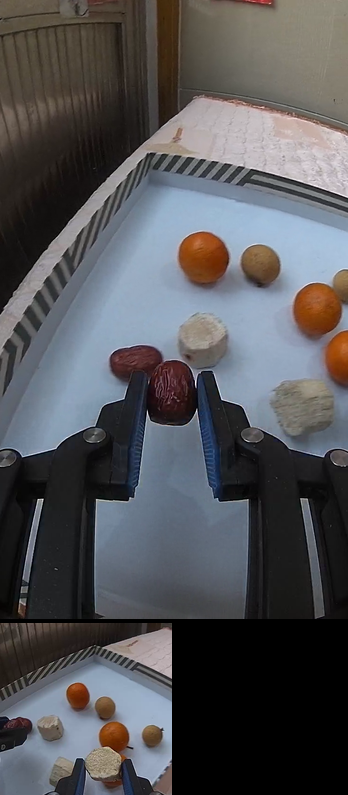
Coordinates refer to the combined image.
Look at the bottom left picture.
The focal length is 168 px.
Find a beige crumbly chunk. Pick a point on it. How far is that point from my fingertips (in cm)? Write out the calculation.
Where the fingertips would meet: pixel (101, 768), depth ≈ 12.9 cm
Beige crumbly chunk: pixel (103, 767), depth ≈ 11.3 cm
Ahead = object depth - fingertip depth = 11.3 - 12.9 = -1.6 cm
Right of the fingertips ≈ 0.1 cm
Down from the fingertips ≈ -0.5 cm
Straight-line distance = √(ahead² + right² + down²) = √((-1.6)² + 0.1² + (-0.5)²) = 1.7 cm
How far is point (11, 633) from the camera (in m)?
0.32
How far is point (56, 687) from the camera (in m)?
0.26
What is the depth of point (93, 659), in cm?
31.1
